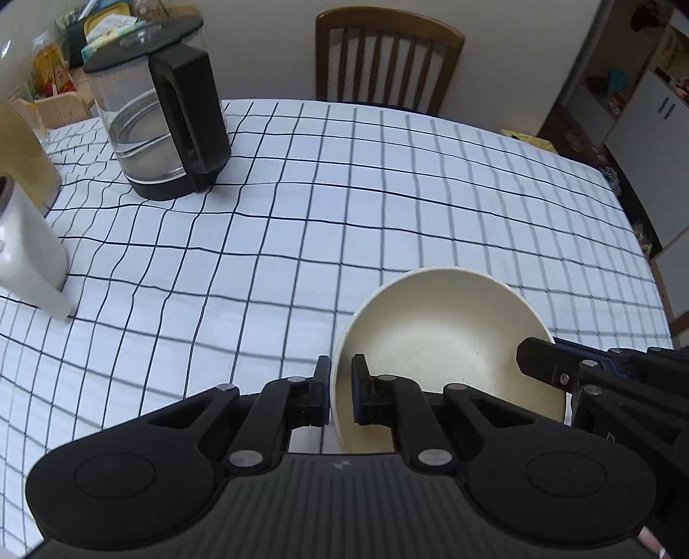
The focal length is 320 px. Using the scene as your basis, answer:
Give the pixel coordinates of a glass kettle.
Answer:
(159,124)

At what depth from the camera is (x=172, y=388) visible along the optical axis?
0.230 metres

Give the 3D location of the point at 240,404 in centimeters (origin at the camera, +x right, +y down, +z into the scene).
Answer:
(-3.1, 3.6, 9.0)

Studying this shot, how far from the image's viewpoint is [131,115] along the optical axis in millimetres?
225

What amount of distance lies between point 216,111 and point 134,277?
17.6 centimetres

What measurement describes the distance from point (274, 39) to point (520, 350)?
43.26 inches

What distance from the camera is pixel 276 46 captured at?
0.820 meters

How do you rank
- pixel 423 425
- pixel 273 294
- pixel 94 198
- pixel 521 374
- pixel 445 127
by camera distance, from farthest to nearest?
pixel 445 127 → pixel 94 198 → pixel 273 294 → pixel 521 374 → pixel 423 425

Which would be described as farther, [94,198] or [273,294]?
[94,198]

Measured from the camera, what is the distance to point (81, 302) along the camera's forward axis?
0.252 m

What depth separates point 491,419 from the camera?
0.078 m

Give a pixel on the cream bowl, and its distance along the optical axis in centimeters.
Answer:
[443,339], 16.8 centimeters

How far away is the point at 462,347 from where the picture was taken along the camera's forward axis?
0.166 m

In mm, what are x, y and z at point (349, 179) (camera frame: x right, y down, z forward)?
(9, -120, 348)

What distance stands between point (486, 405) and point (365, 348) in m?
0.084

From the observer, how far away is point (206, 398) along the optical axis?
0.280ft

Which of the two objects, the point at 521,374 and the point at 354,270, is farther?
the point at 354,270

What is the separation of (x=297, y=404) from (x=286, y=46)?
3.632 feet

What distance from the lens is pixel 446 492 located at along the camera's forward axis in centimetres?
4.8
